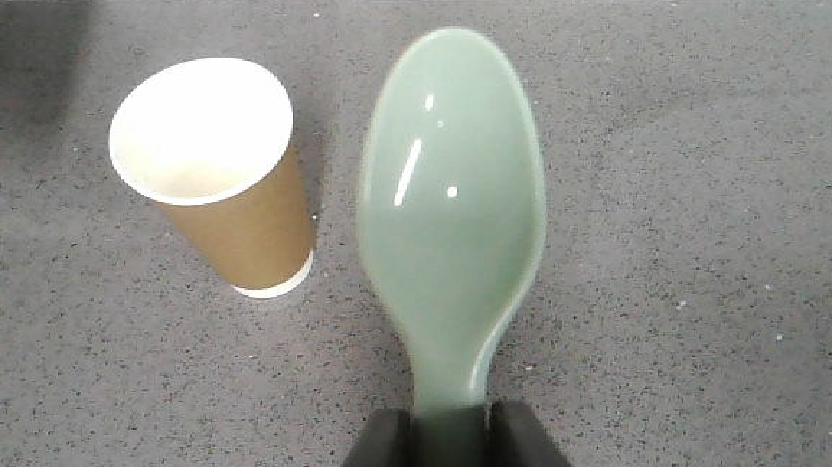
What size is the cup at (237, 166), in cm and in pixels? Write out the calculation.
Actual size ≈ 12.9 cm
Endpoints: (149, 79), (313, 241)
Apparent size = √((313 − 149)² + (241 − 79)²) = 231 px
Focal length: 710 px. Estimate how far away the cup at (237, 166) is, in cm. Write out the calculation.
Distance from the camera = focal length × actual size ÷ apparent size = 710 × 12.9 ÷ 231 = 39.6 cm
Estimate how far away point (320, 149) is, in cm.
50.7
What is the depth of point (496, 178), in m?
0.163
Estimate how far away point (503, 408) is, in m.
0.115
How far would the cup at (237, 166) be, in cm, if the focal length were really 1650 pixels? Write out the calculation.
Distance from the camera = focal length × actual size ÷ apparent size = 1650 × 12.9 ÷ 231 = 92.1 cm
